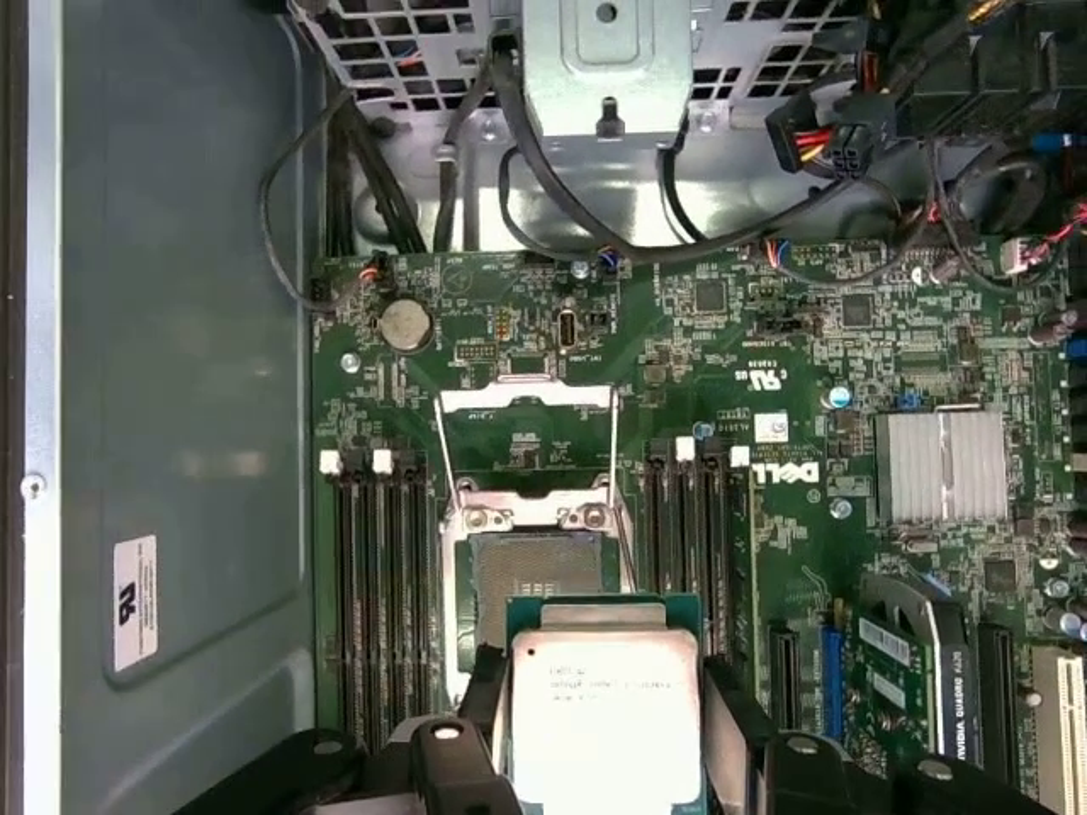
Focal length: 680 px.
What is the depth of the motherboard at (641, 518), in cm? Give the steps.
Actual size ≈ 30.3 cm
Opposite edges: (315, 513), (1066, 526)
Size in pixels = √((1066 − 315)² + (526 − 513)²) = 751 px
Depth = focal length × actual size ÷ size in pixels = 680 × 30.3 ÷ 751 = 27.4 cm
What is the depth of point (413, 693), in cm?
27.2
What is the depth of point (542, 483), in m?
0.274
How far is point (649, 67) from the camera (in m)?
0.194
